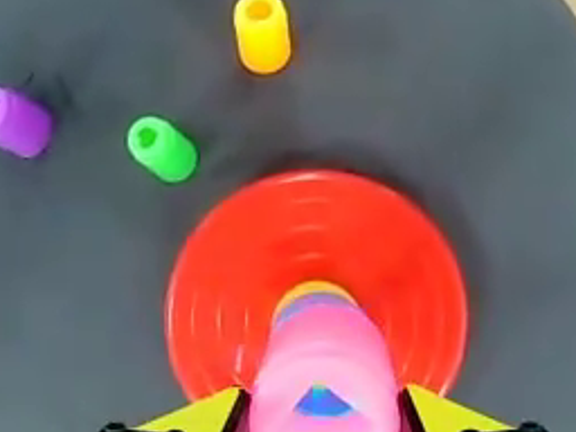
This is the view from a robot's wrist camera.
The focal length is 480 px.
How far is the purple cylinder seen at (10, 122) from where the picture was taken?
The purple cylinder seen at (10, 122) sits about 246 mm away.
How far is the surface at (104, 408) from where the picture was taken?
The surface at (104, 408) sits about 274 mm away.
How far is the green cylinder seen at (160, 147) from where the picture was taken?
The green cylinder seen at (160, 147) sits about 237 mm away.
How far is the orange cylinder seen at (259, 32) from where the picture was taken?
The orange cylinder seen at (259, 32) sits about 249 mm away.
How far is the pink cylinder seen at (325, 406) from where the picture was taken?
The pink cylinder seen at (325, 406) sits about 113 mm away.
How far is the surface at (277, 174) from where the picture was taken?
The surface at (277, 174) sits about 266 mm away.
